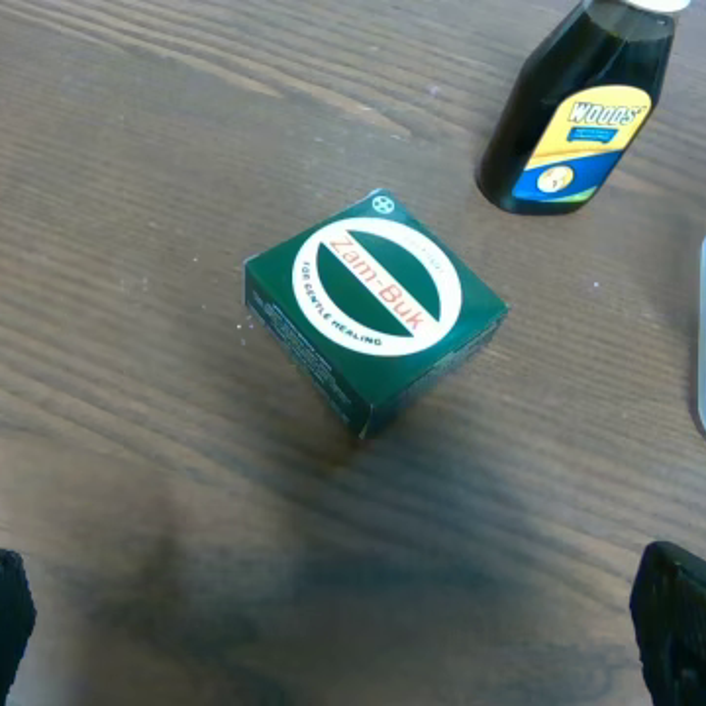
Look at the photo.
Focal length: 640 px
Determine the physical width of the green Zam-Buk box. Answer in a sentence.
It's about 65 millimeters across.
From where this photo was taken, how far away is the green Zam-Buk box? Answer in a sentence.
It's roughly 204 millimeters from the lens.
